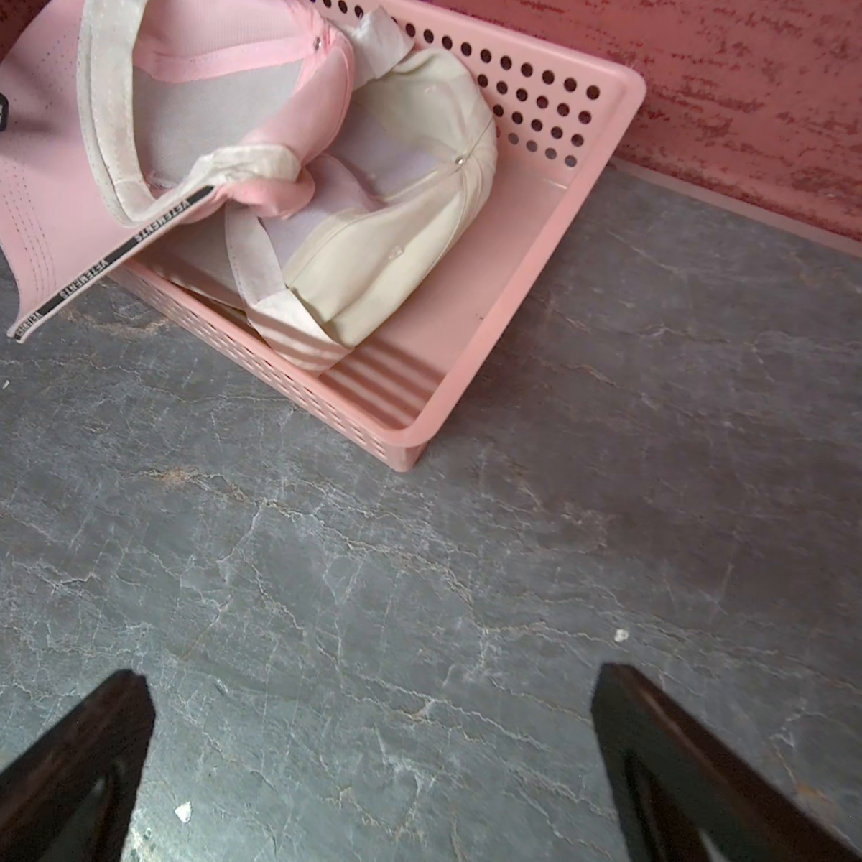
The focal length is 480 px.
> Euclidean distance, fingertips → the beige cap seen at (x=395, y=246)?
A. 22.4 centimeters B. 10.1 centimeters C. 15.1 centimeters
A
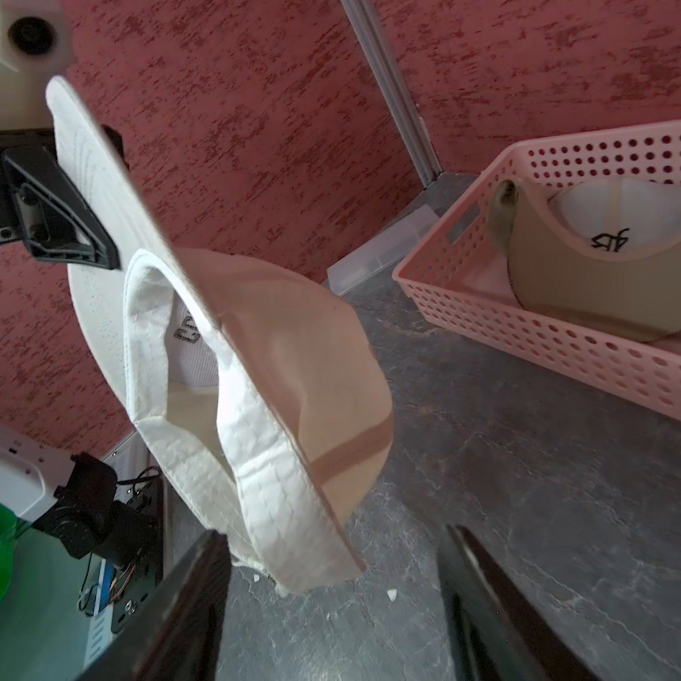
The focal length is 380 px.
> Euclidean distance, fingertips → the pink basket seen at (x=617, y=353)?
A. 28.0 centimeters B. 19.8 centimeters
A
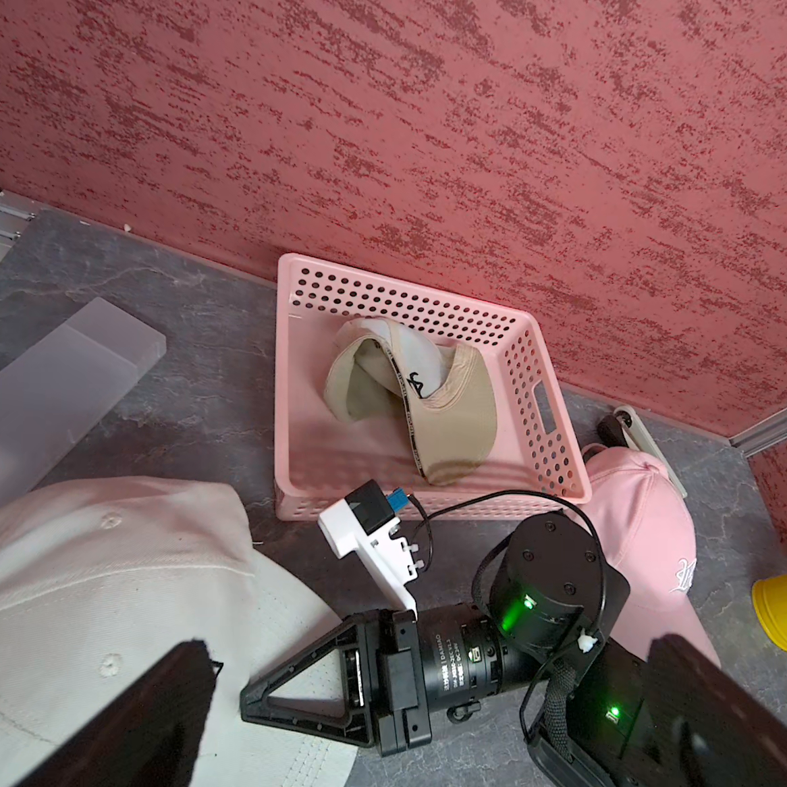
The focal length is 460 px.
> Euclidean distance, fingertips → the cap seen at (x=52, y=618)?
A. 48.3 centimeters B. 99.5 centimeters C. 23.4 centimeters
C
